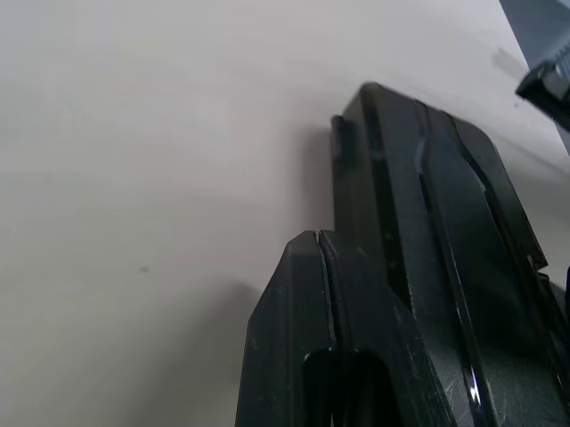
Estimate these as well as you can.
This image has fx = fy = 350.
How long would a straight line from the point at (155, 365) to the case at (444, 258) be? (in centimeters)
~8.9 centimetres

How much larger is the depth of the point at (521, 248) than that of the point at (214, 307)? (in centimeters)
~2.3 centimetres

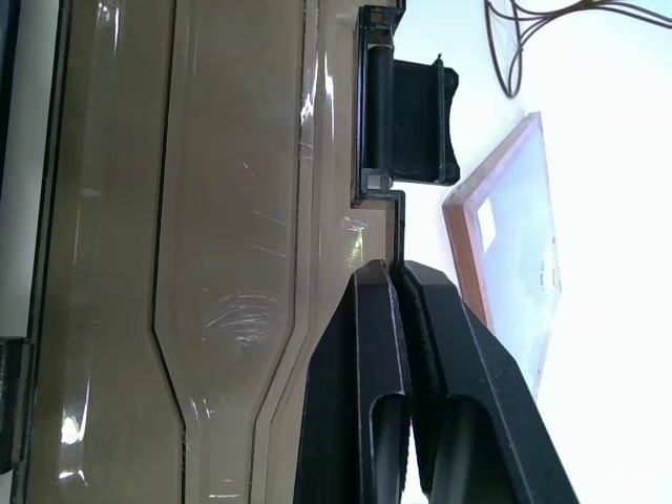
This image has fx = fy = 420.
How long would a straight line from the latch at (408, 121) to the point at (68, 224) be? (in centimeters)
~8.8 centimetres

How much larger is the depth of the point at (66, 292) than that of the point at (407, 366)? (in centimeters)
~3.8 centimetres

